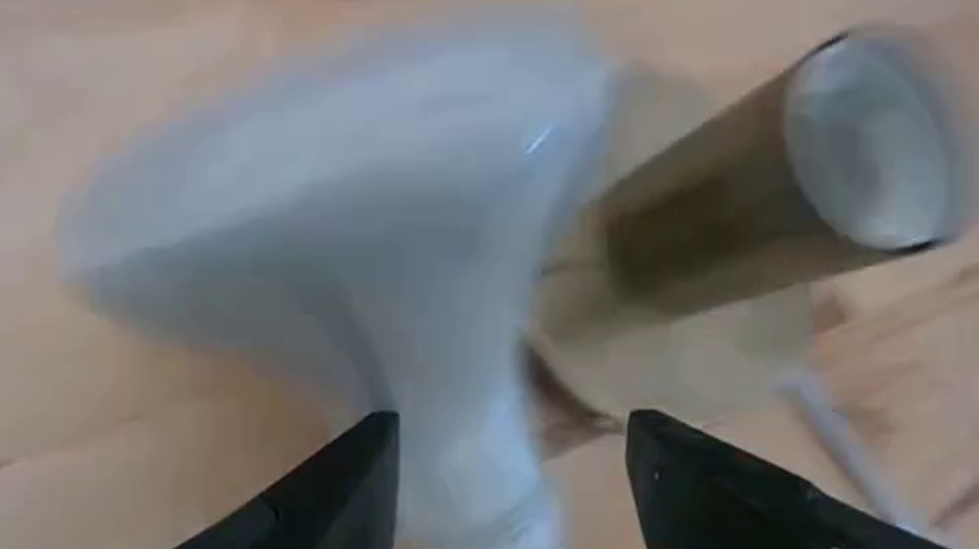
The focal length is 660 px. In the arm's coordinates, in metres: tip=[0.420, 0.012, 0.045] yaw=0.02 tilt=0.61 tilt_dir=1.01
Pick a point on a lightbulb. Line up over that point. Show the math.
Lightbulb: at (344, 223)
Spot straight below the gripper: (435, 439)
Error right in the picture ~ -0.022 m
Error up in the picture ~ 0.045 m
Picture right, in the arm's axes = (cos(yaw), sin(yaw)) = (cos(0.02), sin(0.02)) = (1.000, 0.020)
Picture up, in the arm's axes = (-sin(yaw), cos(yaw)) = (-0.020, 1.000)
Move = error right * picture right + error up * picture up = -0.022 * (1.000, 0.020) + 0.045 * (-0.020, 1.000) = (-0.023, 0.045) m
New position = tip + move = (0.420, 0.012) + (-0.023, 0.045) = (0.397, 0.057) m
Length of the move = sqrt((-0.023)**2 + 0.045**2) = 0.051 m
Already lined up (within 0.02 m)? 0.051 >= 0.02, so no
